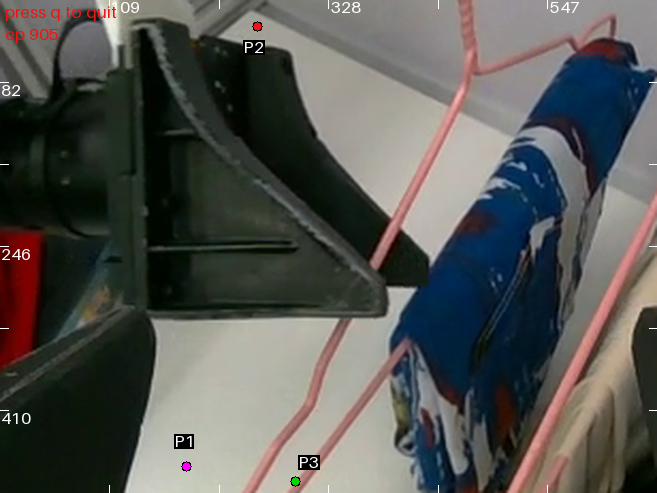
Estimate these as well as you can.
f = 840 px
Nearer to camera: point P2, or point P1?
point P1

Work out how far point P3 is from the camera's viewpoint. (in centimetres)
67.7

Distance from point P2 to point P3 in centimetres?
56.6

